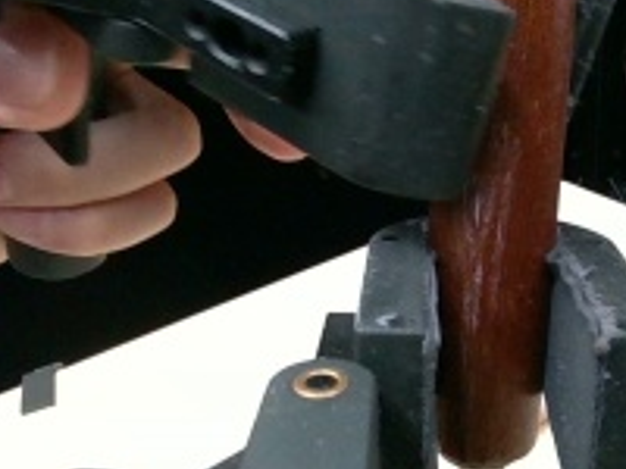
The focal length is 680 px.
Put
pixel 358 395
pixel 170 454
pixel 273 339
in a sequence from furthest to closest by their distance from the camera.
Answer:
pixel 273 339 → pixel 170 454 → pixel 358 395

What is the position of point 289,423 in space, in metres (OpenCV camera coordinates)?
(-0.002, 0.017, 0.062)

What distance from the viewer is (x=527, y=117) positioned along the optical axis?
0.07 meters

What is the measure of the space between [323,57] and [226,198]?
1083 mm

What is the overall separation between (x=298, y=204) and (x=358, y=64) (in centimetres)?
116.6

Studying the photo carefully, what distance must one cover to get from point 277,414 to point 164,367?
458 millimetres

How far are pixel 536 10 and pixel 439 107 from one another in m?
0.01

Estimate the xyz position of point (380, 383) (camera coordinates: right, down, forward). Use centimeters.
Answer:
(0.7, 1.5, 7.0)

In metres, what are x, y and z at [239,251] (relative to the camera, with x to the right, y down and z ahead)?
(-0.119, 0.029, 1.191)

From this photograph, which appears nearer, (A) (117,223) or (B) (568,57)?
(B) (568,57)

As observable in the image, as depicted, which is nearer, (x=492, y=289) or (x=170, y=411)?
(x=492, y=289)

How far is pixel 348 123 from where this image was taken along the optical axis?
0.08 m

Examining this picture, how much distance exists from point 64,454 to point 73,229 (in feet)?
1.03

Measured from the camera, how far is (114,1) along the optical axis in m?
0.09

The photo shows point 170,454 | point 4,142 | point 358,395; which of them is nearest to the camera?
point 358,395

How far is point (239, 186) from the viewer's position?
3.791ft

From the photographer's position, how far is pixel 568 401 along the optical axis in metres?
0.08

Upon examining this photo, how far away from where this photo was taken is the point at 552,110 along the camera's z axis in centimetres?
7.2

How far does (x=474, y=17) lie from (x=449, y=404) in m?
0.05

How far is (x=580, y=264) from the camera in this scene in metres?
0.08

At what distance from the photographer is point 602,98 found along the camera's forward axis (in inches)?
55.95

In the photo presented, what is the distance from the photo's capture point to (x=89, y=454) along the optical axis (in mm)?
438
